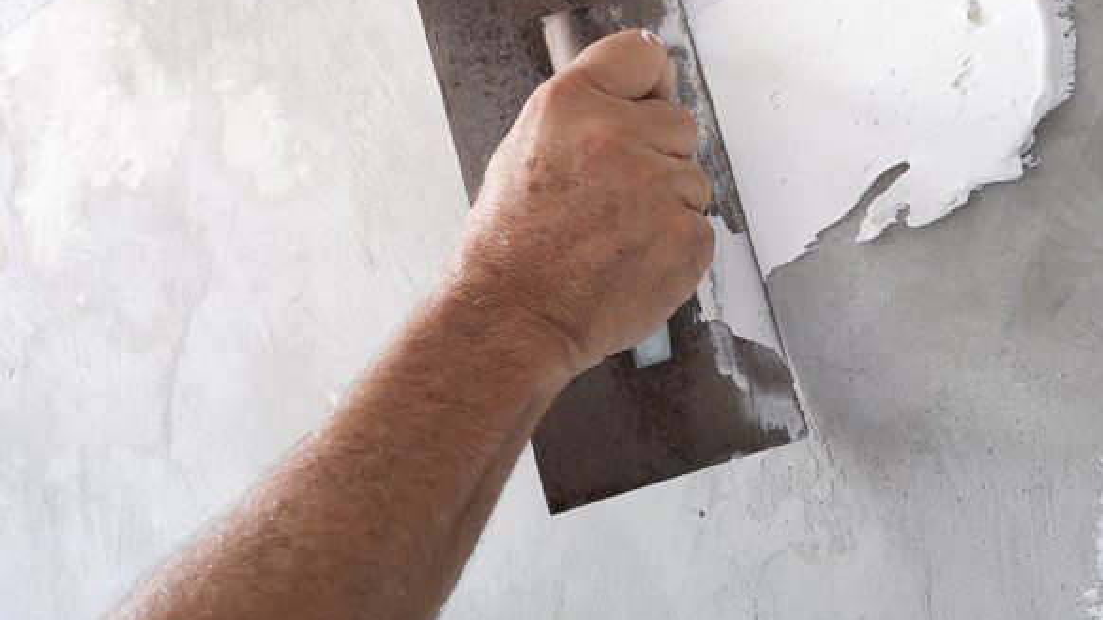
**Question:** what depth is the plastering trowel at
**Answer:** 74.4cm.

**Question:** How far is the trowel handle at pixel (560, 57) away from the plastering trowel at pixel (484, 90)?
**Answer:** 4.2cm.

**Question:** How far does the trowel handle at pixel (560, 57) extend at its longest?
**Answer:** 16.4cm.

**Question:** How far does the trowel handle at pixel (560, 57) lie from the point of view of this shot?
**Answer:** 72.7cm.

